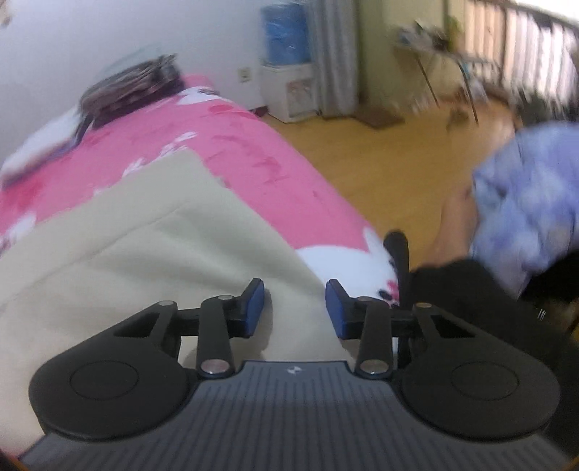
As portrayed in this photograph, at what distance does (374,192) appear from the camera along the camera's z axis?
103.0 cm

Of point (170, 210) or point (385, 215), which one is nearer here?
point (170, 210)

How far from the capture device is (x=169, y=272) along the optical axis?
0.153 meters

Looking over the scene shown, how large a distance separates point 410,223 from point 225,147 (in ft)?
2.524

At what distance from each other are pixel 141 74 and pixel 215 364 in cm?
70.0

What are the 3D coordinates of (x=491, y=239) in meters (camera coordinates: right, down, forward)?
(0.339, 0.021, 0.374)

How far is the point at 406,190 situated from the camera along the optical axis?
1.022m

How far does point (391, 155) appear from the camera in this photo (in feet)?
3.976

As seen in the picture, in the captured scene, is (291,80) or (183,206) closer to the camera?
(183,206)

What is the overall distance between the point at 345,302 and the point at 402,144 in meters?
1.390

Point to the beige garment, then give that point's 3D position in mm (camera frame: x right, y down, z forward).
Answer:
(145, 254), at (-97, 17, 157)

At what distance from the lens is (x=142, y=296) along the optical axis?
0.471 feet

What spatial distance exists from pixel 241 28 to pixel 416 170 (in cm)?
125.9

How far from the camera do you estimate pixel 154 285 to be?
0.149 metres

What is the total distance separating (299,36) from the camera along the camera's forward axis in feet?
4.107

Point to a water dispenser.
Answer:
(290, 62)

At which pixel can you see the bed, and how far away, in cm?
[282, 196], 24.2 cm

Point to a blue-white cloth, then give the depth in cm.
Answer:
[524, 203], 33.6 cm

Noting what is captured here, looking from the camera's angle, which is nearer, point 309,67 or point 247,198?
point 247,198

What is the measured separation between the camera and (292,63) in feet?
4.440

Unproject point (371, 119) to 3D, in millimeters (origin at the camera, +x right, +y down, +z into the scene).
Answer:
(456, -639, 1463)
